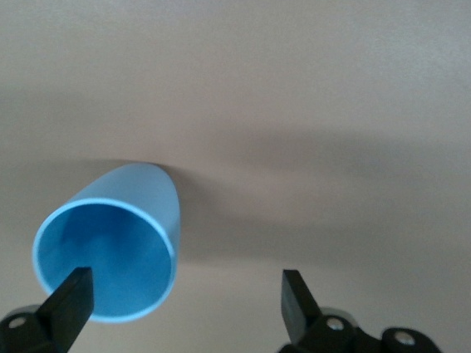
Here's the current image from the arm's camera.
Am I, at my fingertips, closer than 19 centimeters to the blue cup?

Yes

